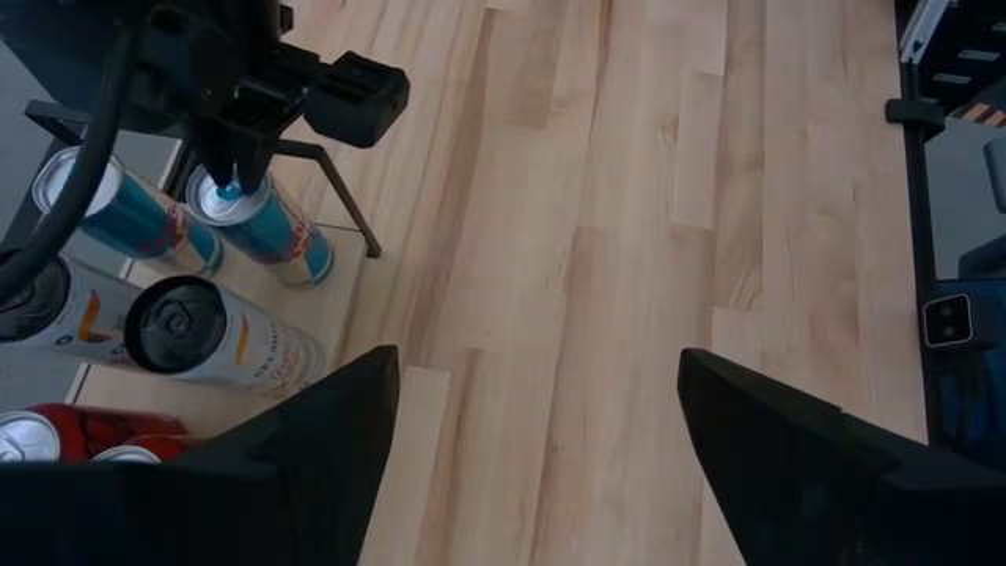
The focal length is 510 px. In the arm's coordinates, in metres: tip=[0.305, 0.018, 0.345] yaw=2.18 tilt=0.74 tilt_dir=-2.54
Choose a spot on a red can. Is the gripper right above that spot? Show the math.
Red can: pixel (51, 433)
Going straight down, the gripper lands at: (518, 465)
Gap right in the image ≈ -0.265 m
Gap up in the image ≈ 0.008 m
Image right, in the arm's axes = (cos(yaw), sin(yaw)) = (cos(2.18), sin(2.18)) = (-0.572, 0.820)
Image up, in the arm's axes = (-sin(yaw), cos(yaw)) = (-0.820, -0.572)
Move = gap right · image right + gap up · image up = -0.265 · (-0.572, 0.820) + 0.008 · (-0.820, -0.572) = (0.145, -0.222) m
Target = tip + move = (0.305, 0.018) + (0.145, -0.222) = (0.450, -0.204) m
Distance to move = √(0.145² + (-0.222)²) = 0.265 m
Lined up (within 0.02 m)? 0.265 ≥ 0.02, so no
